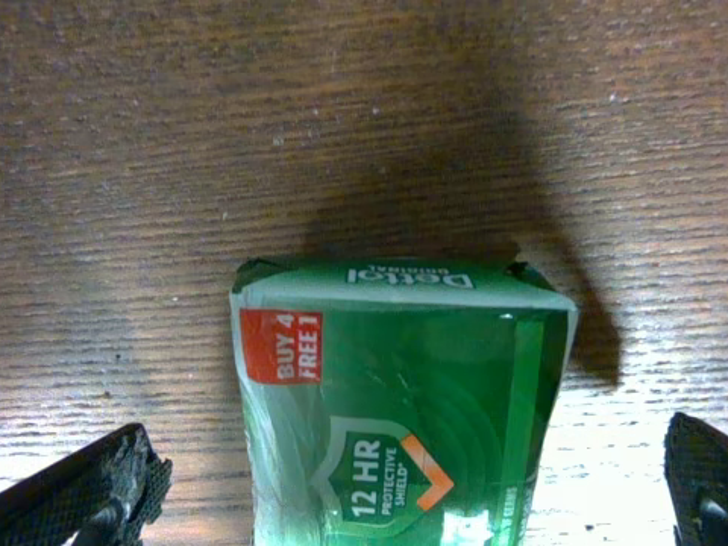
Question: For this image, determine the depth of the spot at pixel (269, 32).
Answer: ~0.089 m.

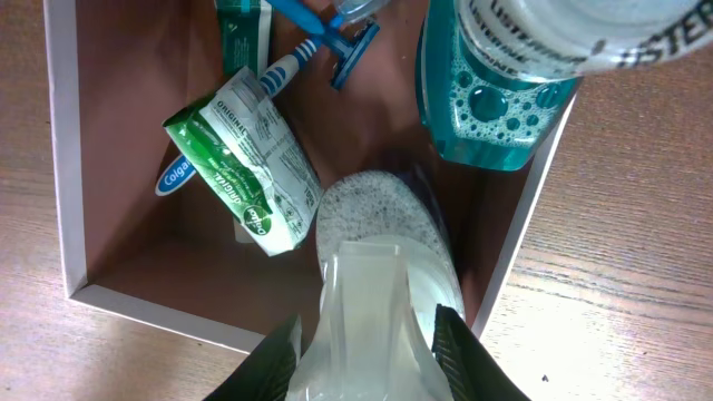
Question: For this image, determine the depth of the spot at pixel (479, 277).
Answer: ~0.160 m.

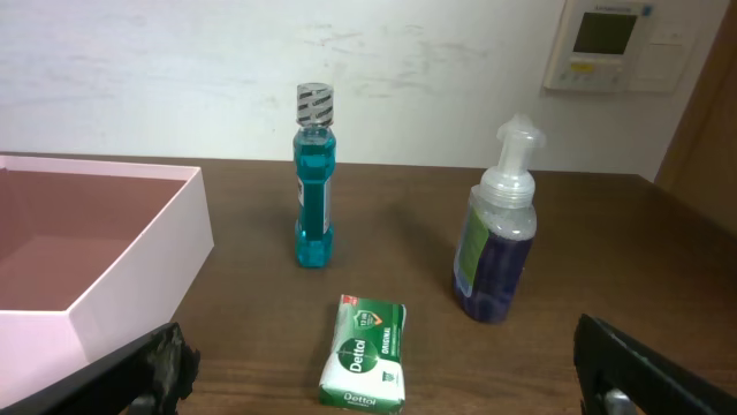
Question: For this image, determine the depth of the spot at pixel (74, 310).
Answer: ~0.198 m.

